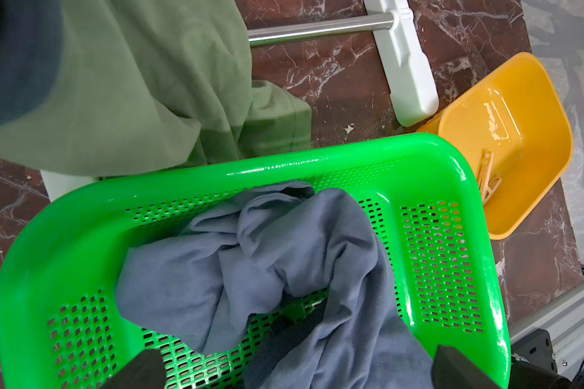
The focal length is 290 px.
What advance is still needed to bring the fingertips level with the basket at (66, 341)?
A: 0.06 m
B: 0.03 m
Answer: A: 0.06 m
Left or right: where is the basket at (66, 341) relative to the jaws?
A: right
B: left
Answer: B: left
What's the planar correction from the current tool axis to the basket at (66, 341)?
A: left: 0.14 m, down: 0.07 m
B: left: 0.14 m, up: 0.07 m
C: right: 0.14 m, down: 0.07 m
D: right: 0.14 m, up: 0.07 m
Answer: A: left: 0.14 m, down: 0.07 m
